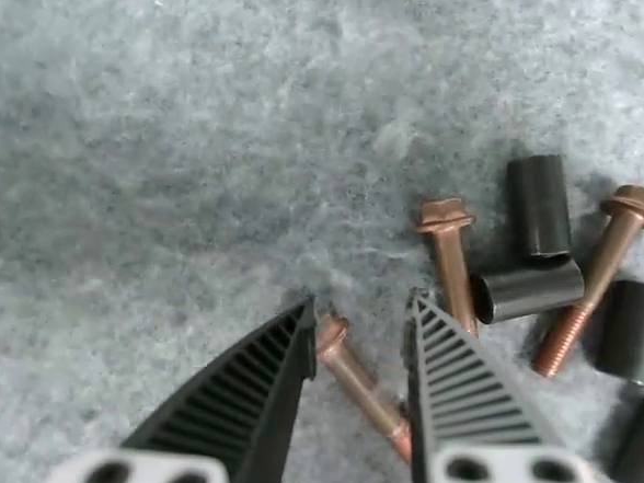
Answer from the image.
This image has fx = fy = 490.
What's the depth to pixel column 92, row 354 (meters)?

0.158 m

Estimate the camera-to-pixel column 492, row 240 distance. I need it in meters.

0.179 m

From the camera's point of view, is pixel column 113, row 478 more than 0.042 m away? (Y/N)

Y

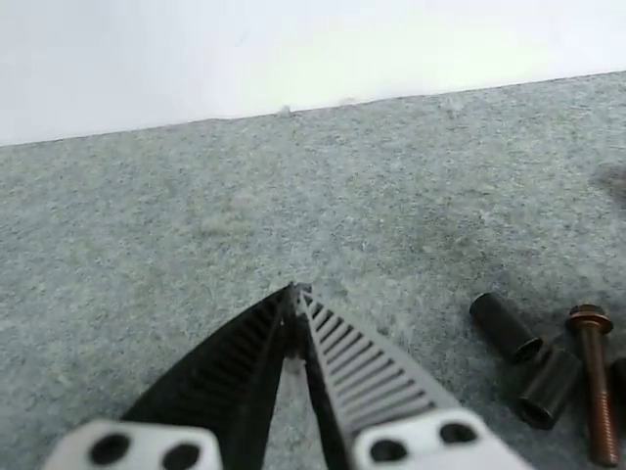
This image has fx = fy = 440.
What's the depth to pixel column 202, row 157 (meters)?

0.399 m

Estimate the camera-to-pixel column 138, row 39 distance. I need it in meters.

0.402 m

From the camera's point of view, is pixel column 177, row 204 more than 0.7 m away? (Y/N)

N

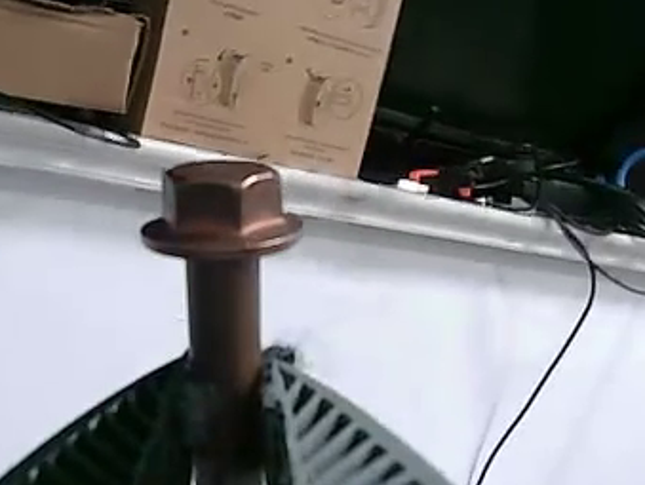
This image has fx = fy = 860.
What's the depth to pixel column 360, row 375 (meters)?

0.659 m

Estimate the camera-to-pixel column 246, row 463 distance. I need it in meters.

0.117 m

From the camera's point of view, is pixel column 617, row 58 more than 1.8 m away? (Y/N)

N

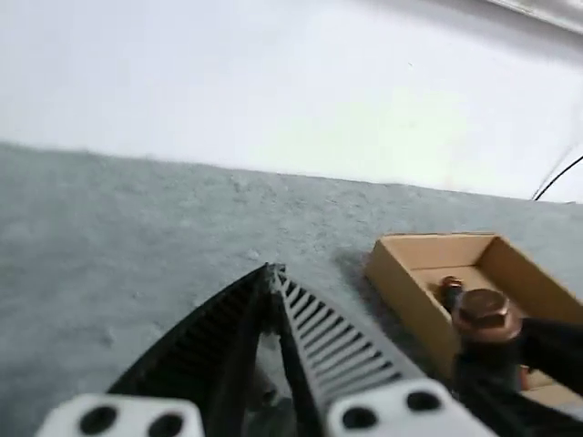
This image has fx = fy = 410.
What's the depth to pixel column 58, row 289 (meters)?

0.264 m

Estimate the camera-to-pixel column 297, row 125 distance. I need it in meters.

0.478 m

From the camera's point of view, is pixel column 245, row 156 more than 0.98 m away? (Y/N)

N

